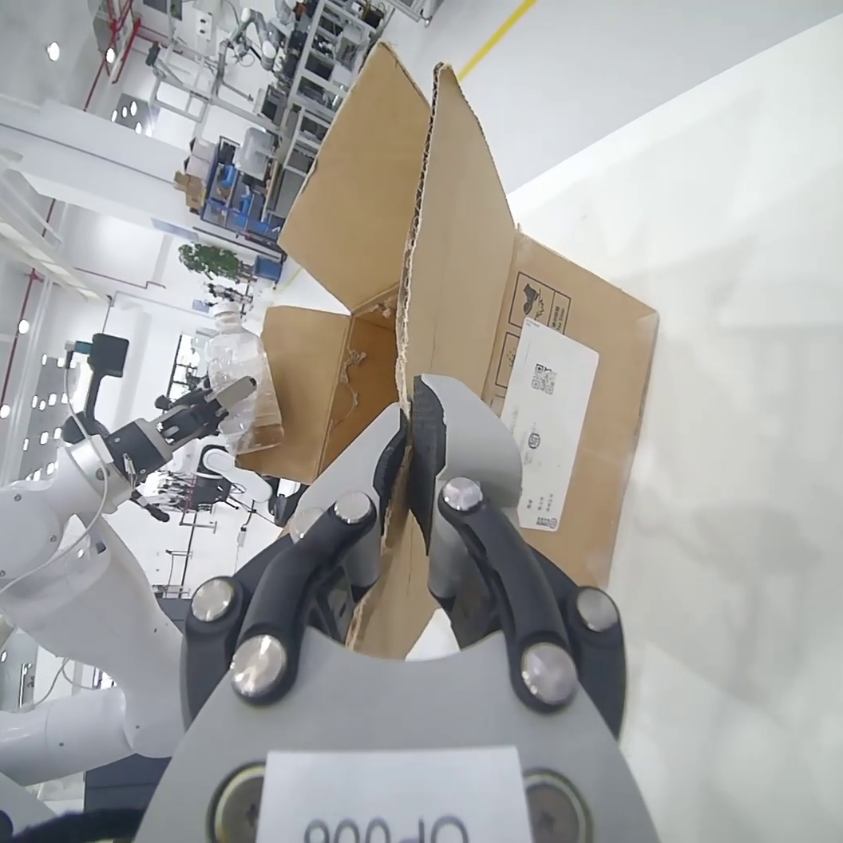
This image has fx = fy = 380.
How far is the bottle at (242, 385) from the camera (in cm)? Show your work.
Real size ~ 19.0 cm
Opposite edges: (224, 303), (256, 449)
Size in pixels = sqrt((256 - 224)**2 + (449 - 303)**2) = 149 px
Distance = focal length * real size / size in pixels = 380 * 19.0 / 149 = 48.5 cm
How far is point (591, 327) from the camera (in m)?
0.243
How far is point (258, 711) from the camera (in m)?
0.054
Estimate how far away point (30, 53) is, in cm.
470.7
